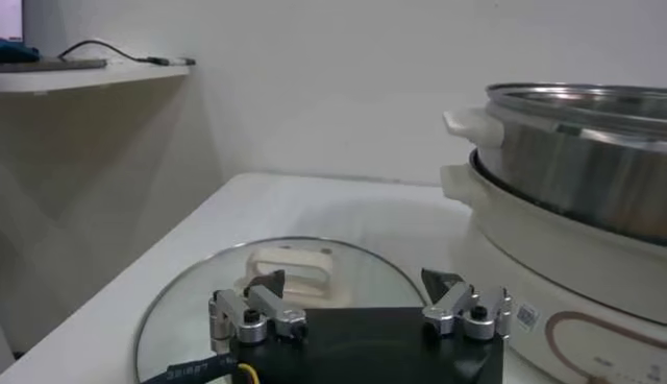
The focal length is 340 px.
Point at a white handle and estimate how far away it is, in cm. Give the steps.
Location: (471, 124)
Edges: (446, 128), (502, 128)
Span in pixels = 502 - 446 = 56 px
Actual span ~ 4.5 cm
Distance from the camera = focal length * actual span / span in pixels = 340 * 4.5 / 56 = 27.3 cm
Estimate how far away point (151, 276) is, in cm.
40.0
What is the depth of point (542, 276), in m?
0.271
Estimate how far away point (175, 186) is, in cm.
76.9
